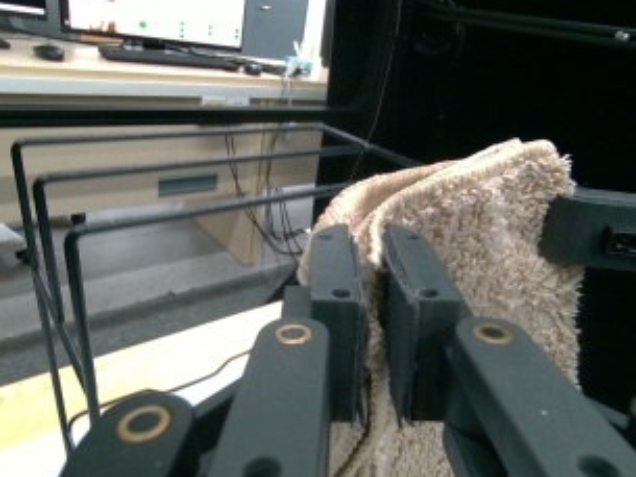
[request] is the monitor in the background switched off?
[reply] No, its screen is on.
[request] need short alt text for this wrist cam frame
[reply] Robot gripper pinching a fuzzy towel near a wire rack
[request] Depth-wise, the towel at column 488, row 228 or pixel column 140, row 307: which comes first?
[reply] the towel at column 488, row 228
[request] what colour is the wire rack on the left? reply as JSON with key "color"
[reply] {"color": "black"}
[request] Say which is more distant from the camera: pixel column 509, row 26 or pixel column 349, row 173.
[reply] pixel column 349, row 173
